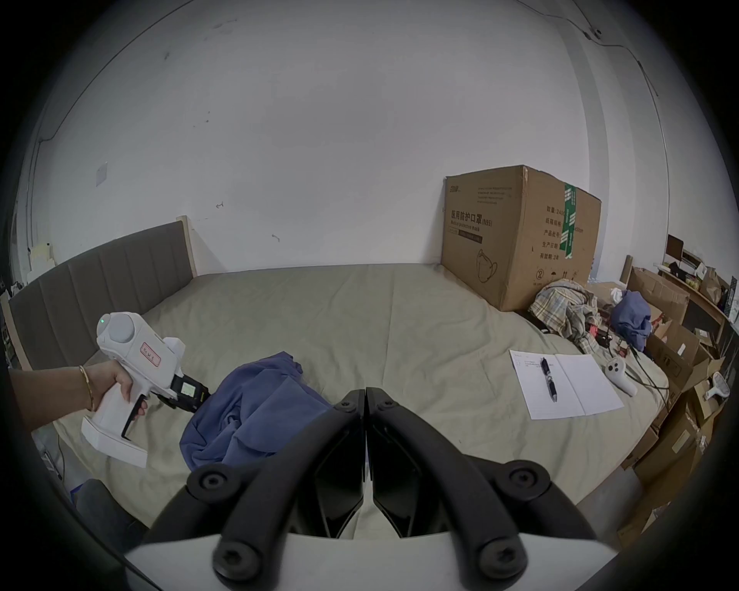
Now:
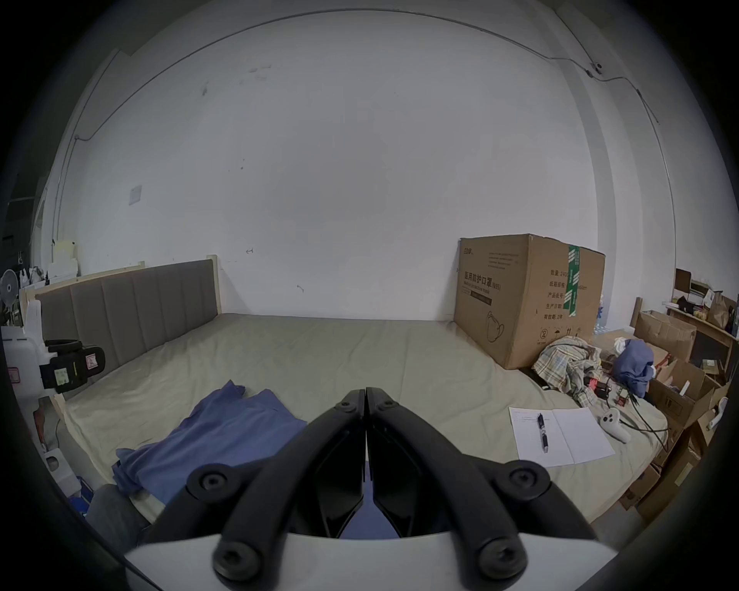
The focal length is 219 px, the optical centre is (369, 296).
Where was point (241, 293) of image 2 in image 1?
[215, 252]
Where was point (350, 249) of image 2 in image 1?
[326, 191]
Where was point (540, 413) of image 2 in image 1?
[544, 358]
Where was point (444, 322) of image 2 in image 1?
[431, 264]
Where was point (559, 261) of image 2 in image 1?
[555, 198]
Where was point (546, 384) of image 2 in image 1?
[545, 328]
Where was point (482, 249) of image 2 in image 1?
[470, 185]
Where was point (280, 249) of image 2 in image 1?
[252, 199]
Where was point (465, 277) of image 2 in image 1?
[452, 216]
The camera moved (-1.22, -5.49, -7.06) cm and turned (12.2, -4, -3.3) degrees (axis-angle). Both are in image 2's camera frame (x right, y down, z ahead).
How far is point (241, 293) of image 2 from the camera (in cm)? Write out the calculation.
Match in image 1: (215, 252)
Lens distortion: too large to triangulate
Depth ≈ 124.0 cm
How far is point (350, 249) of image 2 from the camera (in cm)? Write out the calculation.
Match in image 1: (326, 191)
Lens distortion: too large to triangulate
Depth ≈ 118.9 cm
